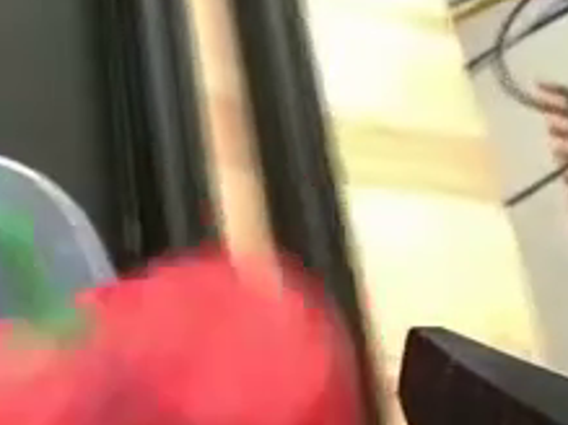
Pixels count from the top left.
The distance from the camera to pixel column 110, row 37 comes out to 296 mm.
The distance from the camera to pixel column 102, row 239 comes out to 264 mm.
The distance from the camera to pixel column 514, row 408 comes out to 92 mm.
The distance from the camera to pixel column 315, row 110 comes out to 324 mm.
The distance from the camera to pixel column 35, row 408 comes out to 96 mm.
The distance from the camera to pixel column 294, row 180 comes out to 305 mm.
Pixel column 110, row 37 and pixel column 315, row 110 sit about 80 mm from each other.
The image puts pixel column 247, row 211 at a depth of 298 mm.
